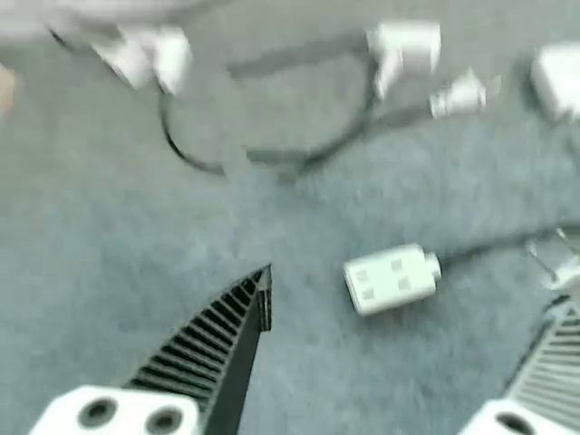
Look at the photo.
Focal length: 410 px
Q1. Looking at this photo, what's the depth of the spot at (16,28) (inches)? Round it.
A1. 19

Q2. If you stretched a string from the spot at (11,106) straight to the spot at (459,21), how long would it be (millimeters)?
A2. 442

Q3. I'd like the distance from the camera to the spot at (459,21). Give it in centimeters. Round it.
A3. 34

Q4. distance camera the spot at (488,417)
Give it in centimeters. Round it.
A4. 7

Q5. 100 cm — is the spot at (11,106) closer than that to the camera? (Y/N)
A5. Y

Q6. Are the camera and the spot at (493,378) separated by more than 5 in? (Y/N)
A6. Y

